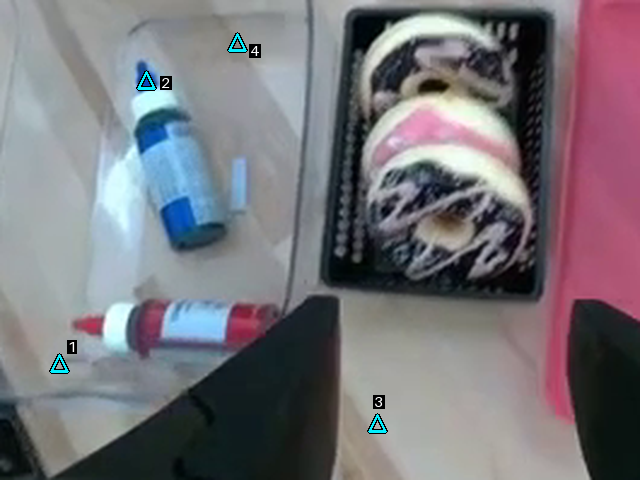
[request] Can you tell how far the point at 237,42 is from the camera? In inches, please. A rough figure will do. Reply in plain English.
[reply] The point at 237,42 has a depth from the camera of 20 inches.
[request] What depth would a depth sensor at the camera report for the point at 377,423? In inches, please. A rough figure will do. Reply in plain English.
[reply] The scene depth at the point at 377,423 is 17 inches.
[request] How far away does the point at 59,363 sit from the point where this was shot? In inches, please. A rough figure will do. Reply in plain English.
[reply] The estimated depth of the point at 59,363 from the camera is 19 inches.
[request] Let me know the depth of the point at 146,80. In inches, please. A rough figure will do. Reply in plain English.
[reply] Judging by eye, the point at 146,80 is 19 inches from the camera.
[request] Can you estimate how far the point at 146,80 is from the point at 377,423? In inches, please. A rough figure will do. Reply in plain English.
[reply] Between the point at 377,423 and the point at 146,80, the distance is 10 inches.
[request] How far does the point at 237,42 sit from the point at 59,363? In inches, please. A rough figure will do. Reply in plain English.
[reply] As the crow flies, the point at 59,363 to the point at 237,42 is 9 inches.
